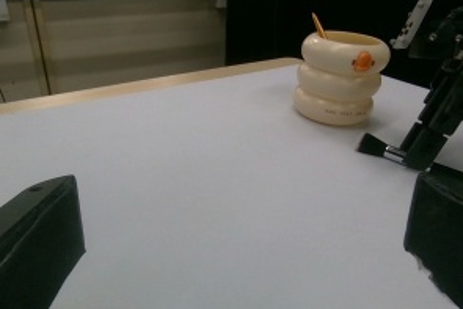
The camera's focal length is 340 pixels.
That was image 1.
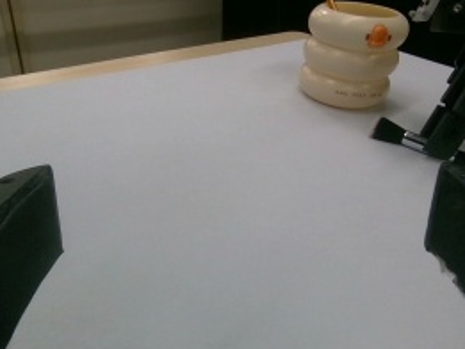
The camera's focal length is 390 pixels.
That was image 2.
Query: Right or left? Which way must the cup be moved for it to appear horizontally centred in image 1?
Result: Left.
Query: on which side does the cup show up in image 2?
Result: Right.
